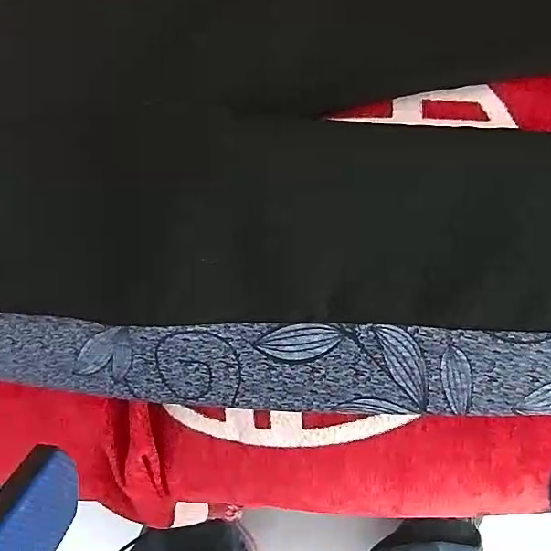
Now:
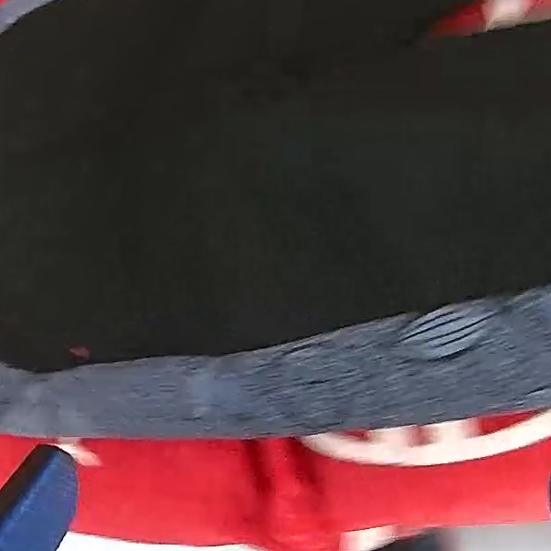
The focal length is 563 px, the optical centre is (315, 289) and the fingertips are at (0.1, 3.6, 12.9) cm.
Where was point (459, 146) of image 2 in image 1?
[345, 206]
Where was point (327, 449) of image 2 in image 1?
[183, 418]
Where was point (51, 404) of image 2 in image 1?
out of view
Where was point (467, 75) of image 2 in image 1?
[365, 154]
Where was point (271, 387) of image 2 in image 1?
[155, 359]
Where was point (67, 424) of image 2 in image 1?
out of view
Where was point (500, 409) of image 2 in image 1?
[329, 409]
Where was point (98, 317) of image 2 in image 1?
[13, 272]
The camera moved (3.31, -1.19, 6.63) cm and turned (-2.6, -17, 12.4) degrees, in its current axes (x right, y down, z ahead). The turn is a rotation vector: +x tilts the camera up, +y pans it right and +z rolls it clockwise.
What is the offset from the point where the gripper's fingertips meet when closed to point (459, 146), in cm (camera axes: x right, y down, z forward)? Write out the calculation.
Same point in image 1: (345, 206)
Lens distortion: too large to triangulate
Estimated depth ≈ 22.1 cm
Right of the camera ≈ 5.9 cm
Down from the camera ≈ -5.9 cm
From the fingertips = (right, down, depth) − fingertips = (5.9, -5.9, 22.1) − (0.1, 3.6, 12.9) = (5.8, -9.5, 9.2) cm
Between the fingers? no
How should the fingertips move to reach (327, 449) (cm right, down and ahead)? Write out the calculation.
Same point in image 1: (183, 418)
Lens distortion: too large to triangulate
Estimated depth ≈ 29.6 cm
Right of the camera ≈ 0.6 cm
Down from the camera ≈ 8.7 cm
From the fingertips = (right, down, depth) − fingertips = (0.6, 8.7, 29.6) − (0.1, 3.6, 12.9) = (0.5, 5.1, 16.7) cm
Between the fingers? no
